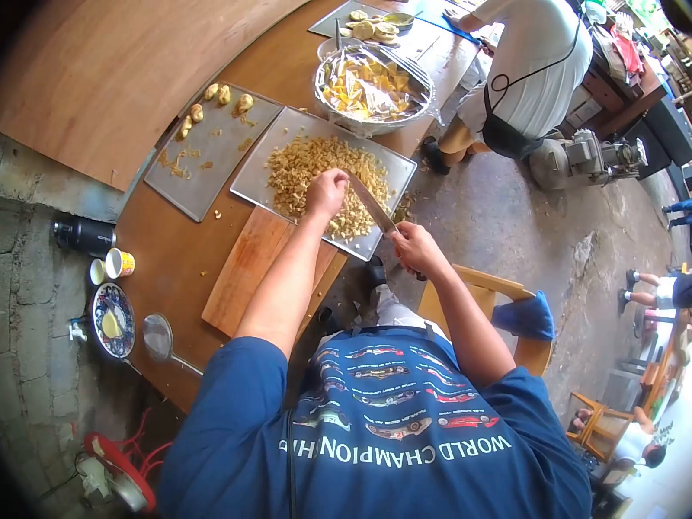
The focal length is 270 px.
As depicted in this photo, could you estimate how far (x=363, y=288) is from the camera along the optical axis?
5.053 ft

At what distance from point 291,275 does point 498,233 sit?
160.3 cm

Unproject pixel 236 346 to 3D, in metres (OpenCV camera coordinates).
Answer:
(-0.147, 0.114, 0.320)

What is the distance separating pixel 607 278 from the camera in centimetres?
169.3

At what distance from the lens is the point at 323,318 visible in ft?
4.758

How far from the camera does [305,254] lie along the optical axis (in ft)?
1.507

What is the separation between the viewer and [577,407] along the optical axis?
150.6 centimetres

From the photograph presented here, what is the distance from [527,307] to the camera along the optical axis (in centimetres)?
82.9

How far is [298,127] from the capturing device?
741 mm

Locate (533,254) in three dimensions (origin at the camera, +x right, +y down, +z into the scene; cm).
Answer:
(132.6, -4.0, 155.5)

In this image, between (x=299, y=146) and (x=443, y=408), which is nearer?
(x=443, y=408)

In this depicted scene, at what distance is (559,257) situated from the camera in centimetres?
159.5

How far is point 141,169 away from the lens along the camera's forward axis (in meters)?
0.714

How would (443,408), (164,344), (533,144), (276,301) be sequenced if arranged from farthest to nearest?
1. (533,144)
2. (164,344)
3. (276,301)
4. (443,408)

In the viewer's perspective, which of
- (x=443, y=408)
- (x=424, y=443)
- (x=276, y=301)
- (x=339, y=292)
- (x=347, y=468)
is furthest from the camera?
(x=339, y=292)

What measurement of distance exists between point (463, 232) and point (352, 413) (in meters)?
1.494

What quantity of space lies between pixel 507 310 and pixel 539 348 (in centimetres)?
22.7

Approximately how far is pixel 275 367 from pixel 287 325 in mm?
88

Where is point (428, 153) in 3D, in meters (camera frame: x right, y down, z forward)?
(0.520, -0.680, 1.554)

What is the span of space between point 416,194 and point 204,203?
4.031 feet

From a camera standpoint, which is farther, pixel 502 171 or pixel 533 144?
pixel 502 171

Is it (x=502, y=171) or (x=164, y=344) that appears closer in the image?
(x=164, y=344)

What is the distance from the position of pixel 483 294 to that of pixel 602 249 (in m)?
2.020
